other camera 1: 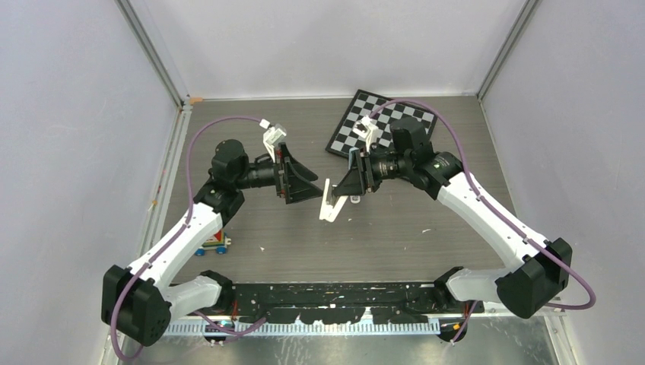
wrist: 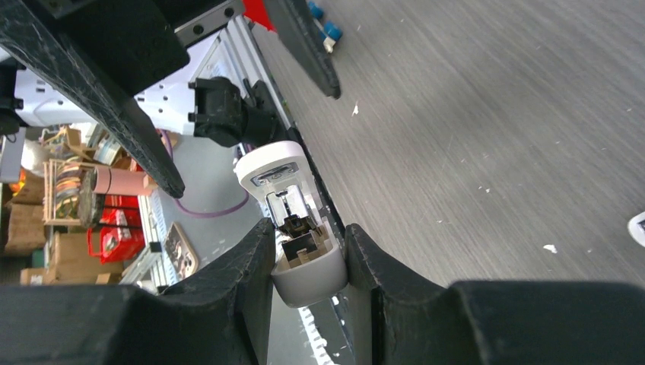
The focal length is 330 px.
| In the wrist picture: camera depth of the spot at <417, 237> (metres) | 0.382 |
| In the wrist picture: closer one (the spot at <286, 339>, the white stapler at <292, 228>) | white stapler at <292, 228> |
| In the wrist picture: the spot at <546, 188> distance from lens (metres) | 0.303 |
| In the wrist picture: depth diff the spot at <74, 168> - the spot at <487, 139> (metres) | 2.586 |
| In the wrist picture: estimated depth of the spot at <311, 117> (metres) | 0.516 |
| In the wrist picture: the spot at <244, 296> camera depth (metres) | 0.079 |
